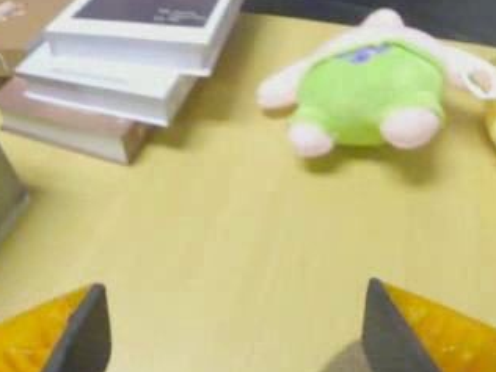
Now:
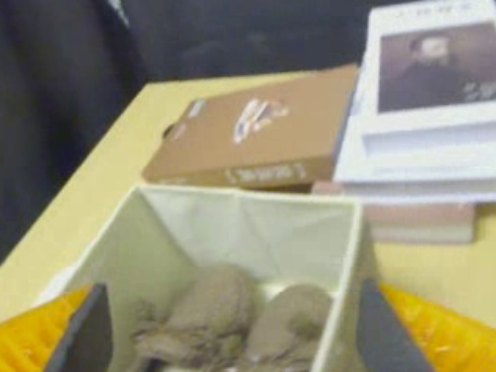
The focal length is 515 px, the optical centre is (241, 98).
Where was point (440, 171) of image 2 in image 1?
[106, 82]
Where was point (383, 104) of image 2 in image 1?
[83, 11]
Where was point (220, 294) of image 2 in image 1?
out of view
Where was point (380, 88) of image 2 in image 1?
out of view
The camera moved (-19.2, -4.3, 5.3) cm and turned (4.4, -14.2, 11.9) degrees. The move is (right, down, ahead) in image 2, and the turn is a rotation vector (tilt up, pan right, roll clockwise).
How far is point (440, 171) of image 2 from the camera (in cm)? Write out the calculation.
Match in image 1: (106, 82)
Lens distortion: too large to triangulate
Estimated depth ~ 43.3 cm
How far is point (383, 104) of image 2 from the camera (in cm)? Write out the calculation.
Match in image 1: (83, 11)
Lens distortion: too large to triangulate
Estimated depth ~ 49.7 cm
